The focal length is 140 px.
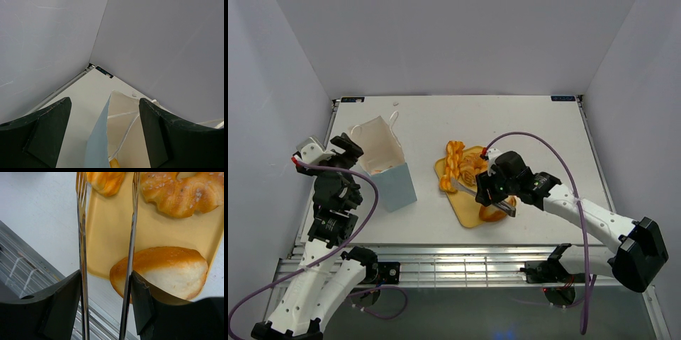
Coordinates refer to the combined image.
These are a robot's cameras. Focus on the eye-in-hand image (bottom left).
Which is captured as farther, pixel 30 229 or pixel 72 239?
pixel 30 229

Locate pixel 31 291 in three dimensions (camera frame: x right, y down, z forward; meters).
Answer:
(-0.204, 0.084, 0.344)

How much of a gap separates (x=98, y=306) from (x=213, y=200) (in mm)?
272

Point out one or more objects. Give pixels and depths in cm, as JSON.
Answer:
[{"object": "seeded twist", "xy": [178, 193], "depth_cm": 18.2}, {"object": "big oval roll", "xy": [164, 269], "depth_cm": 17.7}, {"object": "small roll", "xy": [105, 181], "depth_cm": 21.8}]

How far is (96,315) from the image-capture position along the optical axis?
30.7 cm

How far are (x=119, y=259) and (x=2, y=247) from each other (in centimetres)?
31.4

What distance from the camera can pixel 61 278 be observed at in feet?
1.065

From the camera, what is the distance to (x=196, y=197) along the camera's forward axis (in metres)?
0.177

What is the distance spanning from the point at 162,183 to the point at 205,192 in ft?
0.180

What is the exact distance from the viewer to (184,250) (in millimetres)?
198

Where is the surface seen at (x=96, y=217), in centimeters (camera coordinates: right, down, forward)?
(-3.0, -7.7, 25.8)

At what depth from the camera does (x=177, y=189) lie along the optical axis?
182mm

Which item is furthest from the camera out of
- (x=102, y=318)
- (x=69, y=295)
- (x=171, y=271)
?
(x=102, y=318)

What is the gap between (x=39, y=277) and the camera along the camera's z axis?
0.336 meters

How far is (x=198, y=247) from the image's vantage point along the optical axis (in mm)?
220

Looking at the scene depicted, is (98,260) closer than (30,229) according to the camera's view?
Yes

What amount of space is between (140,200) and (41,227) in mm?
218

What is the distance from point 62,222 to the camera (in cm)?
28.5
